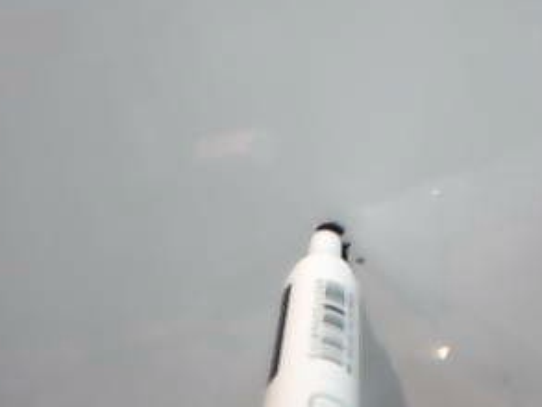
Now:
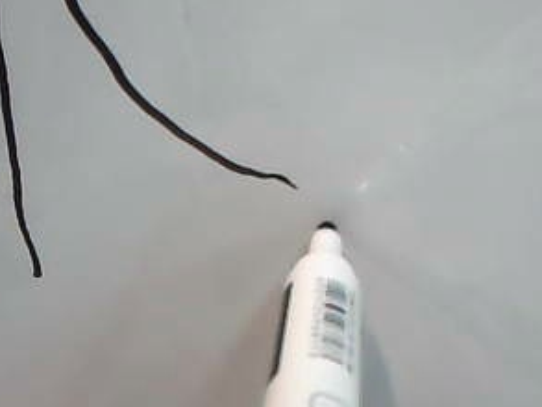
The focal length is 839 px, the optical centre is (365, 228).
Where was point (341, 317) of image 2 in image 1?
moved
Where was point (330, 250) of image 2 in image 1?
moved
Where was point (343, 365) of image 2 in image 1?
moved
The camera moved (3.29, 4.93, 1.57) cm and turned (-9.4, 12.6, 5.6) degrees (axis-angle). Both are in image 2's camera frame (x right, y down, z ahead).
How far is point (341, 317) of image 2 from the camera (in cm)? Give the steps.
Same point in image 1: it moved, so can't triangulate
Estimated depth ≈ 14.0 cm
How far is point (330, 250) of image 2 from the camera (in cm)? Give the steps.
Same point in image 1: it moved, so can't triangulate
Estimated depth ≈ 15.8 cm
